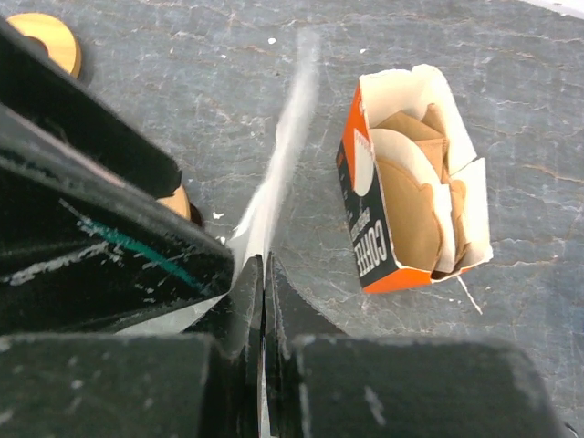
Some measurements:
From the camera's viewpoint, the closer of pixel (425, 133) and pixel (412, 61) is pixel (425, 133).
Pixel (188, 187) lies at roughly 0.387 metres from the camera.
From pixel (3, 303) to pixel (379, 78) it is 0.260 metres.
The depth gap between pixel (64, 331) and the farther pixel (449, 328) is 0.272 metres.
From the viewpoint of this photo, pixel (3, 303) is 0.067 metres away.
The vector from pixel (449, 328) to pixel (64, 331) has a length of 0.338 metres.
